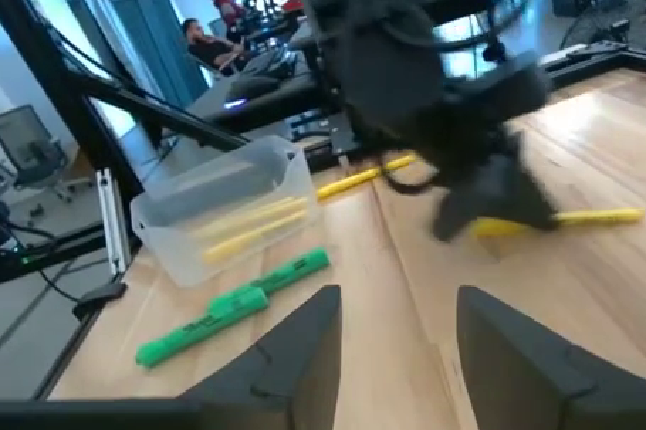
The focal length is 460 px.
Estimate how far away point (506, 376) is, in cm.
7.9
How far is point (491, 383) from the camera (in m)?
0.085
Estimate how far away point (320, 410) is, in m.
0.074
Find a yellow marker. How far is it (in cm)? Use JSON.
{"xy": [598, 217], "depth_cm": 37.0}
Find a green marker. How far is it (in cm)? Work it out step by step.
Position in the image: (252, 301)
Opposite edges: (136, 361), (264, 294)
Apparent size = √((264 − 136)² + (361 − 294)²) = 144 px
Real size ≈ 11.9 cm
Distance from the camera = focal length × real size ÷ apparent size = 460 × 11.9 ÷ 144 = 38.0 cm
